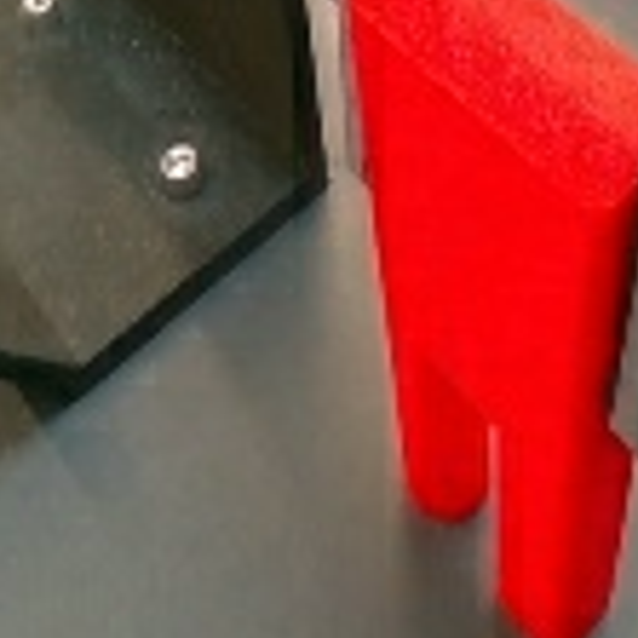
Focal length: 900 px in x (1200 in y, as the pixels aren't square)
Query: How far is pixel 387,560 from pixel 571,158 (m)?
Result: ~0.103 m.
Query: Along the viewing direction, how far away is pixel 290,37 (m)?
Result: ~0.227 m.
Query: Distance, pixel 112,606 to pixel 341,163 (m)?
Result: ~0.113 m.
